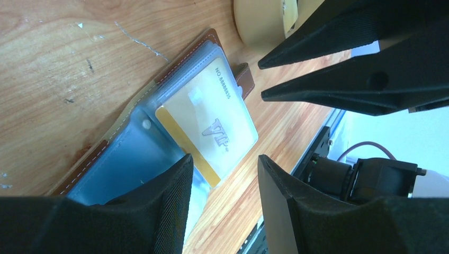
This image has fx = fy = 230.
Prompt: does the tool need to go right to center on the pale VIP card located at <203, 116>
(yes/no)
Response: No

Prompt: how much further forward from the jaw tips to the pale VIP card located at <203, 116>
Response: I'd say 1.8 centimeters.

